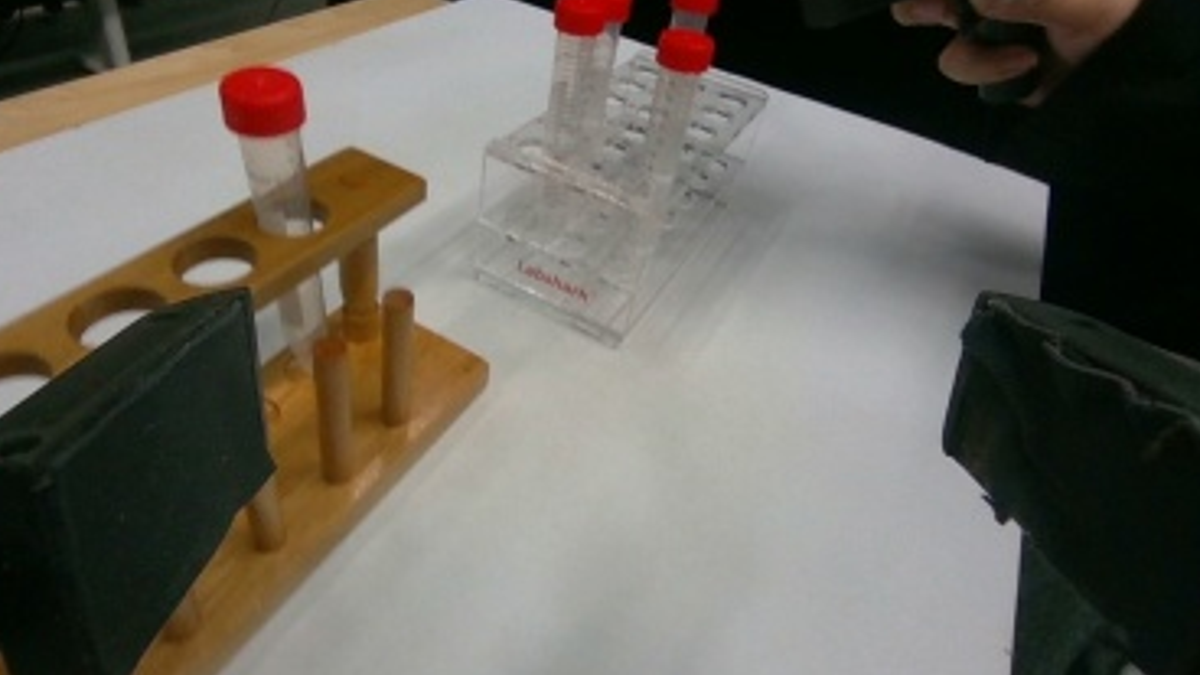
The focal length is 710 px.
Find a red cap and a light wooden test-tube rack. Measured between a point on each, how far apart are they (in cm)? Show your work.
Red cap: at (262, 89), depth ≈ 18.2 cm
Light wooden test-tube rack: at (321, 497), depth ≈ 22.4 cm
Offset across the image ≈ 11.7 cm
Depth offset = 22.4 - 18.2 = 4.2 cm
Total distance = √(offset across the image² + depth offset²) = √(11.7² + 4.2²) = 12.4 cm
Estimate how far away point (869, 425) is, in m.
0.299
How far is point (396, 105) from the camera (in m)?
0.470
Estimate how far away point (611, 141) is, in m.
0.325
